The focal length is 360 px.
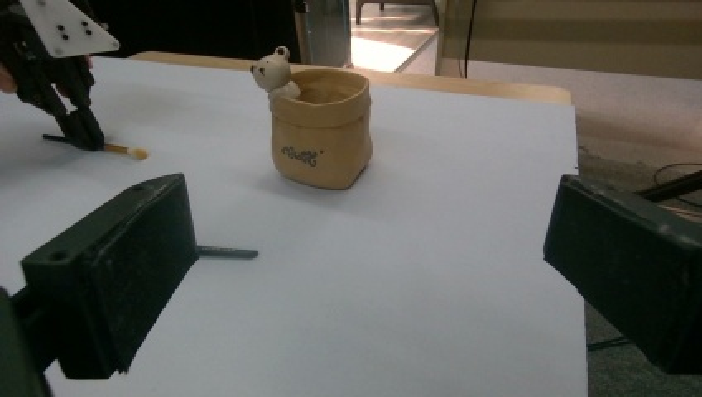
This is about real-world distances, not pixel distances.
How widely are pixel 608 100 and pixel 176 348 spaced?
91.34 inches

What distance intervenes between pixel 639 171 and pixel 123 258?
1803mm

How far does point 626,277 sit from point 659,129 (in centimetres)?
209.5

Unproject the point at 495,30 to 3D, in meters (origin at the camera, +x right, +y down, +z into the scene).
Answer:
(0.572, -0.656, 1.402)

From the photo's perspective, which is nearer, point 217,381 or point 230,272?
point 217,381

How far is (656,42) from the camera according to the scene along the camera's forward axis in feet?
4.016

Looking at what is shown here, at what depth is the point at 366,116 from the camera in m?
0.280

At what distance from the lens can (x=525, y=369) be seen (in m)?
0.173

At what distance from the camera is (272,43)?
1.580 meters

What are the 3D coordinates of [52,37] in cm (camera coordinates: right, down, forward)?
(-25.3, -13.7, 30.4)

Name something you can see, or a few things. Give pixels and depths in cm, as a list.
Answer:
- brush [125,149]: 37.2 cm

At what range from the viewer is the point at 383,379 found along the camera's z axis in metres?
0.174

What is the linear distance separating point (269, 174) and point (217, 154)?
0.238ft

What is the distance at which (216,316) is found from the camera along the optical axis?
0.211 metres

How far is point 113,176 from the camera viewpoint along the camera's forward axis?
34.3 cm

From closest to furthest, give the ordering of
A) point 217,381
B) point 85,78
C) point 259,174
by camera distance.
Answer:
point 217,381 < point 259,174 < point 85,78

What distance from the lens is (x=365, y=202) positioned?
28.3cm

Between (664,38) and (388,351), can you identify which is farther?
(664,38)
